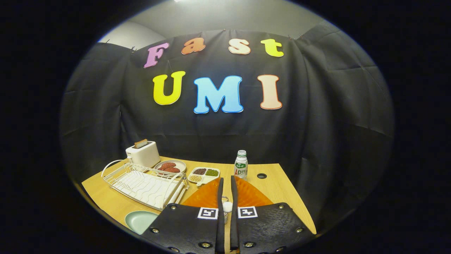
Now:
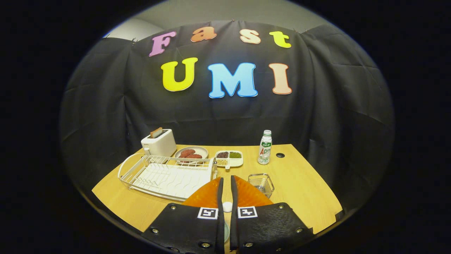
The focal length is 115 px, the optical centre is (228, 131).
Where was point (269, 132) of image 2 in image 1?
[243, 152]
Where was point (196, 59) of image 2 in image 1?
[183, 73]
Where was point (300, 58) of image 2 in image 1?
[294, 67]
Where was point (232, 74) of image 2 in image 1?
[217, 88]
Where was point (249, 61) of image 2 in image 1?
[236, 74]
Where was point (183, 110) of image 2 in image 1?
[169, 124]
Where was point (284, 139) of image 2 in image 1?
[271, 158]
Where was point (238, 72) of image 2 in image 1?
[223, 86]
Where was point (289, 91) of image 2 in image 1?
[279, 105]
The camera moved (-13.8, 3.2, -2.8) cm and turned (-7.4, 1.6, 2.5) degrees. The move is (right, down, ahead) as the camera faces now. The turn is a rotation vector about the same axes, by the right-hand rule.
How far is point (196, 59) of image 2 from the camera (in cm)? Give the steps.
Match in image 1: (183, 73)
Lens distortion: too large to triangulate
Depth ≈ 67.7 cm
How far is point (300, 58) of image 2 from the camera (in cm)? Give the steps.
Match in image 1: (294, 67)
Lens distortion: too large to triangulate
Depth ≈ 63.5 cm
